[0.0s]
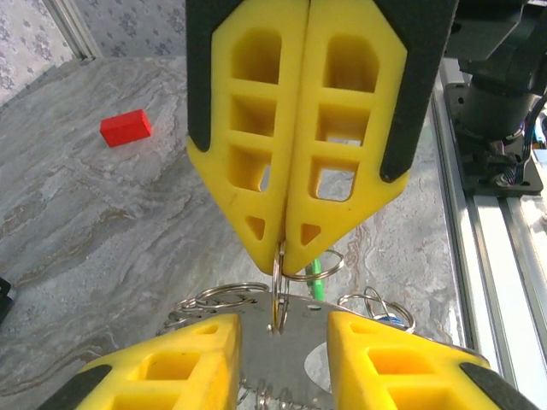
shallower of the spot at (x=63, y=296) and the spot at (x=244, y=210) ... the spot at (x=244, y=210)
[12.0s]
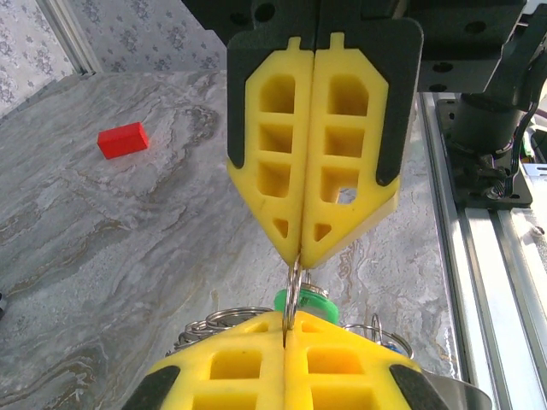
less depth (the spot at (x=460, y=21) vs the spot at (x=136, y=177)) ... the spot at (x=460, y=21)
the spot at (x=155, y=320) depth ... 12 inches
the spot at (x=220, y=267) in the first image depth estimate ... 12 inches
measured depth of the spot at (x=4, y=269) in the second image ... 14 inches
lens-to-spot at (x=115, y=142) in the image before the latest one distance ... 18 inches
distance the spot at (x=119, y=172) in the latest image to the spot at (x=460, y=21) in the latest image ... 17 inches
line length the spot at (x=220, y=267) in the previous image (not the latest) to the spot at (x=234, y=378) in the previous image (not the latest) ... 9 inches
